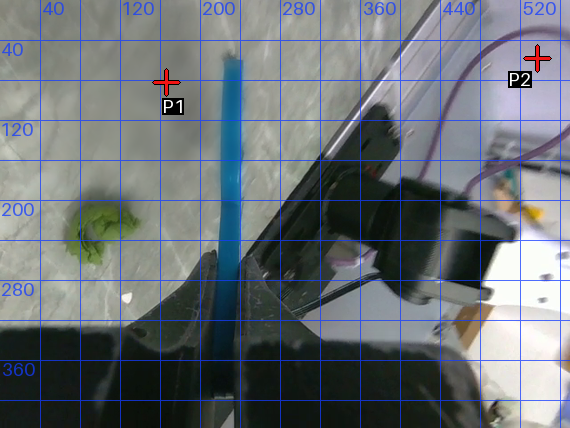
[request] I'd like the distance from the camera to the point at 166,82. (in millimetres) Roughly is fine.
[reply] 241
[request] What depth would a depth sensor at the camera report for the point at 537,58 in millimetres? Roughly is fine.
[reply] 472
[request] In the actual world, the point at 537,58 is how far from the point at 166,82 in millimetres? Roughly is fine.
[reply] 444
